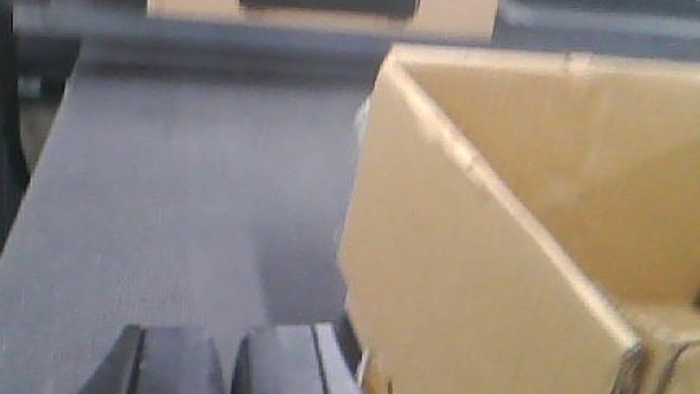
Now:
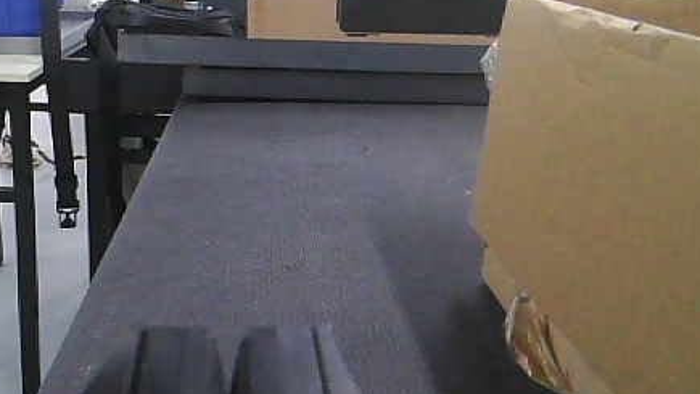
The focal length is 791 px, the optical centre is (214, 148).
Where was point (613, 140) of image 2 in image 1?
[450, 256]
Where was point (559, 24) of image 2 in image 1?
[414, 126]
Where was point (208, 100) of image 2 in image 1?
[106, 70]
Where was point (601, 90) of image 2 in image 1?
[444, 205]
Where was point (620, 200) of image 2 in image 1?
[451, 310]
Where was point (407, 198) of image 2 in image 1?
[289, 205]
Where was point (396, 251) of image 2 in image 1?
[273, 272]
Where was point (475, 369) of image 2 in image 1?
out of view
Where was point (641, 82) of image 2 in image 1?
[474, 218]
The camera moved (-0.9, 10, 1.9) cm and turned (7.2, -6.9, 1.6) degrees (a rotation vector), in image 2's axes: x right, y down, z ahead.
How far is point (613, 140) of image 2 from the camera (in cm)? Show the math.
In image 1: (450, 256)
Lens distortion: small
Without the rotation = (450, 256) rotated by (-7.2, 6.9, -1.6) degrees = (571, 359)
Shift in y = 359 - 140 = 219 px
Pixels from centre = 359 - 148 = 211 px
Depth = (focal length * move down - pixels from centre * move ahead) / shift = (791 * 10 - 211 * 1.9) / 219 = (7910 - 400.9) / 219 = 7509.1 / 219 = 34.3 cm
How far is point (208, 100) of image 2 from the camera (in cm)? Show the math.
In image 1: (106, 70)
Lens distortion: small
Without the rotation = (106, 70) rotated by (-7.2, 6.9, -1.6) degrees = (202, 172)
Shift in y = 172 - 100 = 72 px
Pixels from centre = 172 - 148 = 24 px
Depth = (focal length * move down - pixels from centre * move ahead) / shift = (791 * 10 - 24 * 1.9) / 72 = (7910 - 45.6) / 72 = 7864.4 / 72 = 109.2 cm
